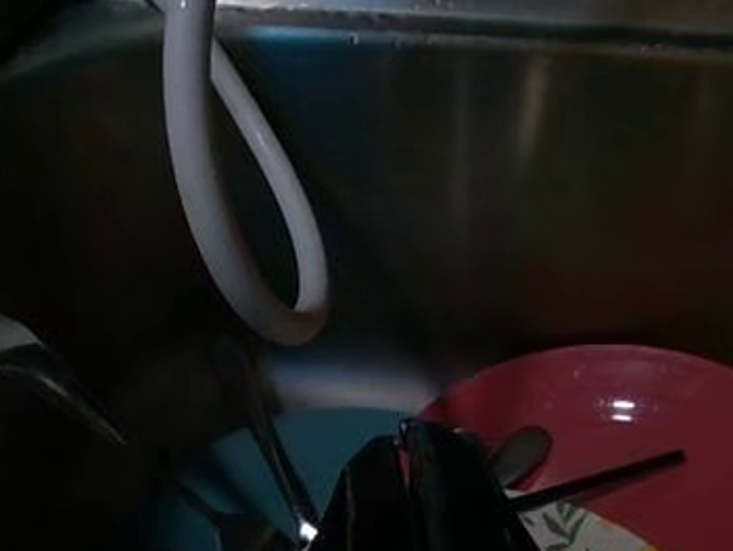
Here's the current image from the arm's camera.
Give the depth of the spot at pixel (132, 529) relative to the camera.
35.9cm

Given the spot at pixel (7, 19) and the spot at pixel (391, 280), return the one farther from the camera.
The spot at pixel (391, 280)

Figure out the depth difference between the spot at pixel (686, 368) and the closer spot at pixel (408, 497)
29.1cm

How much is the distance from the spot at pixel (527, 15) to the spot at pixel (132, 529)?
27.0cm

